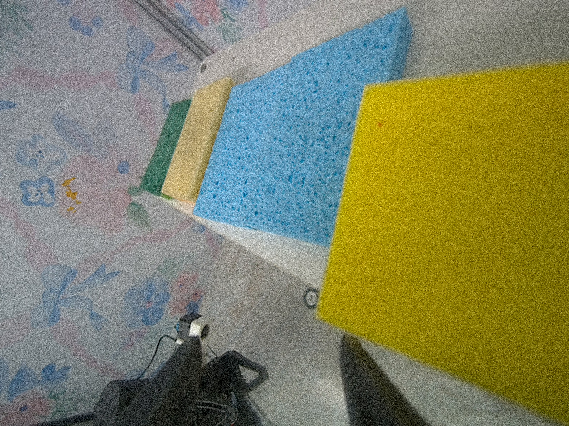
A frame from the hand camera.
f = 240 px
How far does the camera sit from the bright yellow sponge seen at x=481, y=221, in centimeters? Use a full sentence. From the lens, the bright yellow sponge seen at x=481, y=221 is about 7.1 centimetres away.
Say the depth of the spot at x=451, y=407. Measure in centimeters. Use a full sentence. The estimated depth of the spot at x=451, y=407 from the camera is 33.9 centimetres.
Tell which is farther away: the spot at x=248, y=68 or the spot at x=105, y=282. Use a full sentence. Comparing the spot at x=248, y=68 with the spot at x=105, y=282, the object at greater depth is the spot at x=105, y=282.
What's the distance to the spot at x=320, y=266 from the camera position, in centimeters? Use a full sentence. Measured from the camera, the spot at x=320, y=266 is 13.2 centimetres away.
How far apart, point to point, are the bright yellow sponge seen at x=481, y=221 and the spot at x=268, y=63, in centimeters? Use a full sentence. The segment joining the bright yellow sponge seen at x=481, y=221 and the spot at x=268, y=63 has a length of 21.4 centimetres.
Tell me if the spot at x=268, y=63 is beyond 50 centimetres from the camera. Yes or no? No.
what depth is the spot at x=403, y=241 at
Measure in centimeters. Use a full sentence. The camera depth at the spot at x=403, y=241 is 7.9 centimetres.
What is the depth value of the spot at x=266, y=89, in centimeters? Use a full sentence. The spot at x=266, y=89 appears at a camera distance of 19.0 centimetres.
